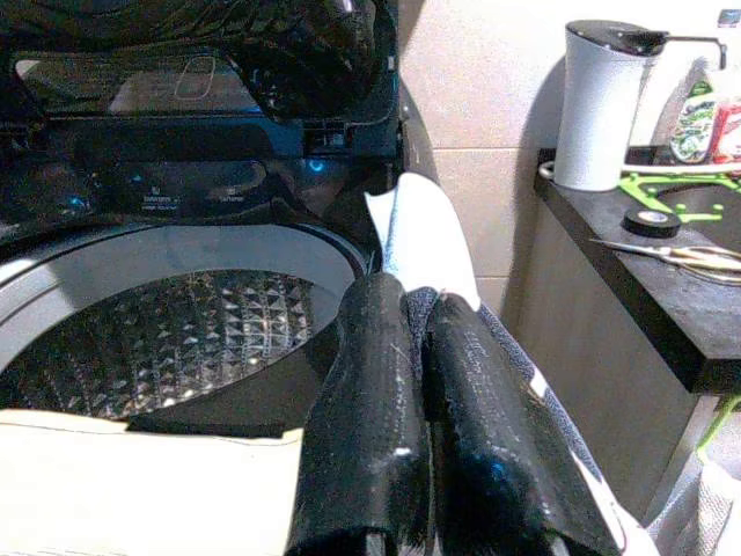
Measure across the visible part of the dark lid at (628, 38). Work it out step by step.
Physical size: about 13.1 cm
Edge pixels: (568, 25), (662, 46)
Size in the image = sqrt((662 - 568)^2 + (46 - 25)^2) = 96 px
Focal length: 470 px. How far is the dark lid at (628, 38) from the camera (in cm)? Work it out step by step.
Distance = focal length * physical size / size in the image = 470 * 13.1 / 96 = 64.1 cm
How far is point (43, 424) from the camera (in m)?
0.26
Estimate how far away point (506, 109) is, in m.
0.78
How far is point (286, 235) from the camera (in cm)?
63.8
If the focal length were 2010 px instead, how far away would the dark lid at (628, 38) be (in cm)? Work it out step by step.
Distance = focal length * physical size / size in the image = 2010 * 13.1 / 96 = 274.3 cm
